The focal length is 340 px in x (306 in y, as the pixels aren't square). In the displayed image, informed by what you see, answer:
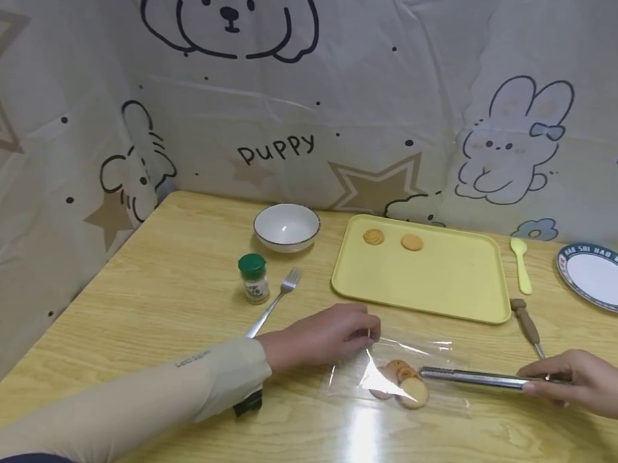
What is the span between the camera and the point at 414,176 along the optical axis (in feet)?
1.962

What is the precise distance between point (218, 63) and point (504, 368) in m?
0.645

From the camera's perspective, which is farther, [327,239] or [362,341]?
[327,239]

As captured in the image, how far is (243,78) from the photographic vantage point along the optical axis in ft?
1.707

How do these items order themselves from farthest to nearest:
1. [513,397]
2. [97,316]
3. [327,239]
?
[327,239]
[97,316]
[513,397]

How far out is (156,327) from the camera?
52.4cm

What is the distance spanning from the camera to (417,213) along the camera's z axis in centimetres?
66.9

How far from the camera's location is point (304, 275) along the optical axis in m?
0.584

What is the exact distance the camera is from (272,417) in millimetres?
428

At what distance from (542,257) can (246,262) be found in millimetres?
567

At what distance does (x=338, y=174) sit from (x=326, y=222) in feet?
0.374

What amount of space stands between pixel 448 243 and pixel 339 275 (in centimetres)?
23.7

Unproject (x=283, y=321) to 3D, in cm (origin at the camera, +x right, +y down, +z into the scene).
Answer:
(-3.8, 15.2, 52.1)

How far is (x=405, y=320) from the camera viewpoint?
51.9 centimetres

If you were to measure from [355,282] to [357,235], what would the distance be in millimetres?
122

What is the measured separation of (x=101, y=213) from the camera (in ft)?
1.896

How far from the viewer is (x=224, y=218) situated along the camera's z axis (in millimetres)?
690

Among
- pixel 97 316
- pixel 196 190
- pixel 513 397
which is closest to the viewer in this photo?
pixel 513 397

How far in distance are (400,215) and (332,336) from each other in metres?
0.370

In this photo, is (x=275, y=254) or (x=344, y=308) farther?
(x=275, y=254)

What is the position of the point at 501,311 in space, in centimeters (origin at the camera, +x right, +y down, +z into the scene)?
(31.9, 14.8, 51.9)

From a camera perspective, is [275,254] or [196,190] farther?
[196,190]

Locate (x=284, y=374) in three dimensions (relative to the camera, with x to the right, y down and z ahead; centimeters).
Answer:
(-3.1, 21.4, 46.0)
